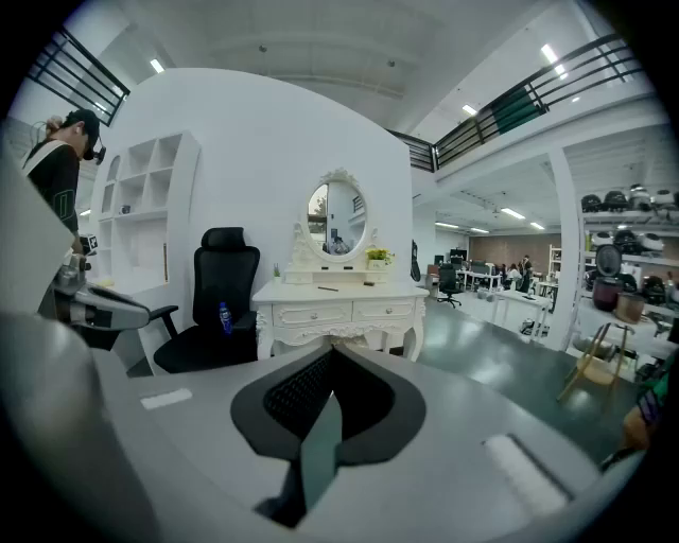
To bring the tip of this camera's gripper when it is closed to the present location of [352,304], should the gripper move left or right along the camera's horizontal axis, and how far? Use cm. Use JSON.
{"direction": "right", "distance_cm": 8.2}

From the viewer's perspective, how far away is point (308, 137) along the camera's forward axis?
3.351 ft

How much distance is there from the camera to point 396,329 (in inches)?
32.59

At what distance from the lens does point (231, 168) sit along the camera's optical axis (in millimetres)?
966

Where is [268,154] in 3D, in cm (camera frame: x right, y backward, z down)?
(-50.9, -99.8, -84.5)

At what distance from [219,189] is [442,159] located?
389.1 cm

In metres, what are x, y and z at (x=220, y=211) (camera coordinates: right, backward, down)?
(-0.863, -0.994, -0.413)

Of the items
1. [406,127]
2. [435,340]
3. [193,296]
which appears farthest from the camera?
[406,127]

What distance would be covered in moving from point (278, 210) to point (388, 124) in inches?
119.79

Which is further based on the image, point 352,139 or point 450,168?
point 450,168

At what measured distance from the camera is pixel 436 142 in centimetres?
246.1

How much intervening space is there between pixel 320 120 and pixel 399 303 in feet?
4.810

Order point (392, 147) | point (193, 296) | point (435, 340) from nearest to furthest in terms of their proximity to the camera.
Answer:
point (193, 296)
point (392, 147)
point (435, 340)

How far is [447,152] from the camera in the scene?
7.890 ft

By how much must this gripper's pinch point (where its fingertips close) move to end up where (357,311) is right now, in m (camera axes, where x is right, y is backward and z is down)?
(0.104, -0.667, 0.164)

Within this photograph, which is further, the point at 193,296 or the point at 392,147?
the point at 392,147

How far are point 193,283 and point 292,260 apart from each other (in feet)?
2.612

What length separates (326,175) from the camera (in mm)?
933

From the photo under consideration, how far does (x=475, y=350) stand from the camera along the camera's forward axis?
1.194 m

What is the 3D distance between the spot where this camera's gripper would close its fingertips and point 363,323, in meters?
0.735

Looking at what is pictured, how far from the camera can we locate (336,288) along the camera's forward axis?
89.9cm

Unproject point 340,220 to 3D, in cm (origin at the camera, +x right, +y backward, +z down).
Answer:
(1.9, -107.9, -32.8)

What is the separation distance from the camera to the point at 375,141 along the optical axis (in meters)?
1.088

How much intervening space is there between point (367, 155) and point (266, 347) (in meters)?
1.429

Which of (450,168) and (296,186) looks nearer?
(296,186)

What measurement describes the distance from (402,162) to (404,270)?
875 millimetres

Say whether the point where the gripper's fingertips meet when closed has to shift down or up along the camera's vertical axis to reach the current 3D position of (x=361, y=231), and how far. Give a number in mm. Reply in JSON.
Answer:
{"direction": "up", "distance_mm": 307}
